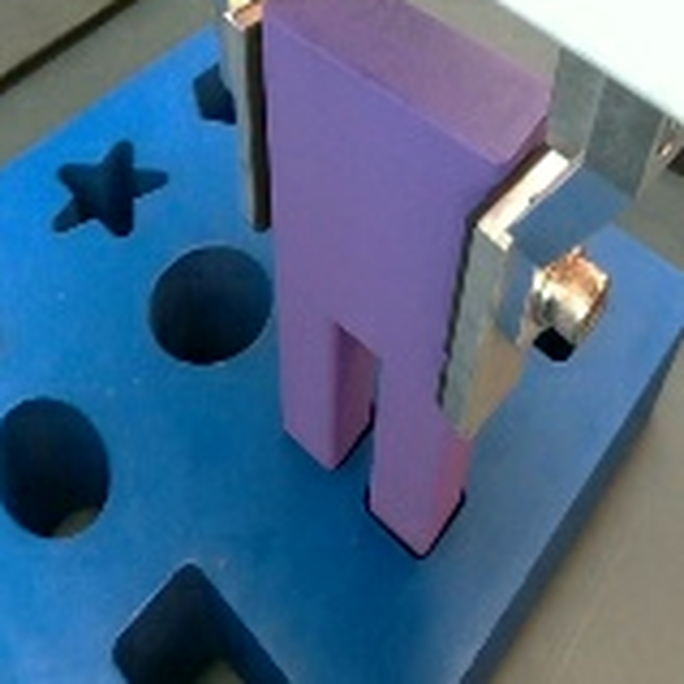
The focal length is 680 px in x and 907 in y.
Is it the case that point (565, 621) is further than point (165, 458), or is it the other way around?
point (565, 621)

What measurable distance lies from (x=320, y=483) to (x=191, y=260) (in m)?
0.09

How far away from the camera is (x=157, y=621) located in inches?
7.14

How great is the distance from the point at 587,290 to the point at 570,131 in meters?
0.02

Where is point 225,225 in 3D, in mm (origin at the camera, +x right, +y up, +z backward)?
(-43, 32, -251)

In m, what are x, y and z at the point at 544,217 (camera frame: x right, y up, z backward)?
(0.031, 0.014, -0.107)

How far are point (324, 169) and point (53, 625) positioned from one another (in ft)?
0.37

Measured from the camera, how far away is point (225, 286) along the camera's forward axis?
256mm

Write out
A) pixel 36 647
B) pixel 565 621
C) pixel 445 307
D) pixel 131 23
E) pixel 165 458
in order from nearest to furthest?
pixel 445 307, pixel 36 647, pixel 165 458, pixel 565 621, pixel 131 23

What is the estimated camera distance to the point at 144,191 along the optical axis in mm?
275

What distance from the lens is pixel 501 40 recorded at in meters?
0.41

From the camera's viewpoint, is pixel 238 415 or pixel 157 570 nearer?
pixel 157 570

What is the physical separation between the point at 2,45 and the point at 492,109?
1.169 feet

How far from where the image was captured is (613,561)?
0.23m

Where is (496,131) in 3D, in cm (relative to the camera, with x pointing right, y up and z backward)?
(2.6, 2.6, -11.7)

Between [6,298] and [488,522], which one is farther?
[6,298]

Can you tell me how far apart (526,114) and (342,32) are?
0.120 feet

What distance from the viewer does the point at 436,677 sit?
0.16 metres

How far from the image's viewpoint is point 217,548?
18.3 cm

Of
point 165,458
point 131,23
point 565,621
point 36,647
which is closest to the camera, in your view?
point 36,647

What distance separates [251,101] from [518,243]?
6.6cm

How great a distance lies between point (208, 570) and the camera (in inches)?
7.07

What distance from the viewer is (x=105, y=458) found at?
0.21 meters
